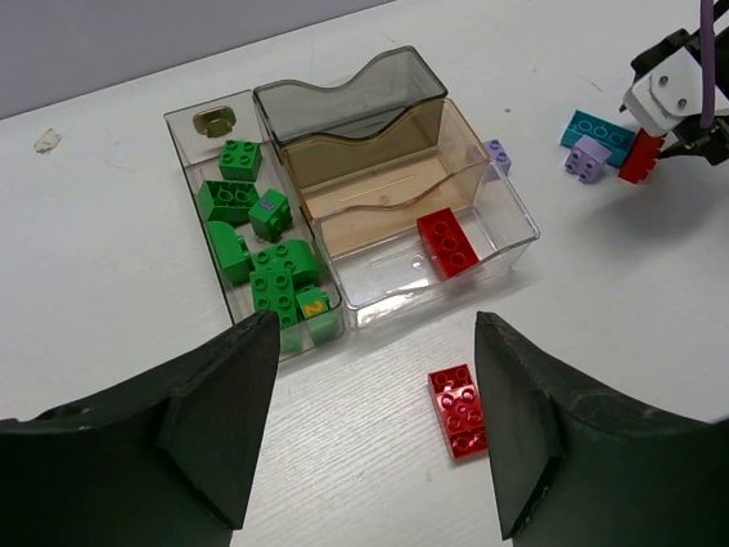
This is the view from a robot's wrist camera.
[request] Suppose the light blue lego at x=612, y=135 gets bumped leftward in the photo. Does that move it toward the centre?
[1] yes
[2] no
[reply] [1] yes
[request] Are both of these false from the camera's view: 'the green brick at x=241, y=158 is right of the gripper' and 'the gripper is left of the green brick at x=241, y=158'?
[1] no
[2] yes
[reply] [2] yes
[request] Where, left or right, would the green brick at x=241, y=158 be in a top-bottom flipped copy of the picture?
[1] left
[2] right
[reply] [1] left
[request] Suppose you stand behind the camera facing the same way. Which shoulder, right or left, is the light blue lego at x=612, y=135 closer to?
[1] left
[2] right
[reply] [2] right
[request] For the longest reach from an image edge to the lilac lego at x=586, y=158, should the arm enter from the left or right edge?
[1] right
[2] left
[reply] [2] left
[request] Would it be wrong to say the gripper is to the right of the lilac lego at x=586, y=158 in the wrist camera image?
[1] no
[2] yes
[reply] [2] yes
